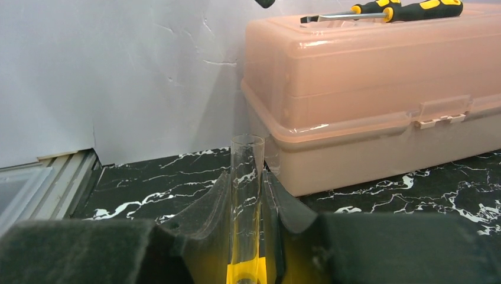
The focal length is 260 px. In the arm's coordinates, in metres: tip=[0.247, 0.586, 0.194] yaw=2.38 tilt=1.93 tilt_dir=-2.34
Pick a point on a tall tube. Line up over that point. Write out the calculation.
Tall tube: at (247, 144)
Going straight down, the gripper lands at: (237, 174)
Error right in the image ≈ 0.007 m
Error up in the image ≈ -0.006 m (as if seen from straight overhead; perspective puts the point's pixel above the landing spot)
Image right, in the arm's axes = (cos(yaw), sin(yaw)) = (cos(2.38), sin(2.38)) = (-0.724, 0.690)
Image up, in the arm's axes = (-sin(yaw), cos(yaw)) = (-0.690, -0.724)
Move = error right × image right + error up × image up = 0.007 × (-0.724, 0.690) + (-0.006) × (-0.690, -0.724) = (-0.001, 0.009) m
Goal = tip + move = (0.247, 0.586) + (-0.001, 0.009) = (0.246, 0.595) m
Length of the move = √((-0.001)² + 0.009²) = 0.009 m
Lined up before the move (within 0.02 m)? 0.009 < 0.02, so yes
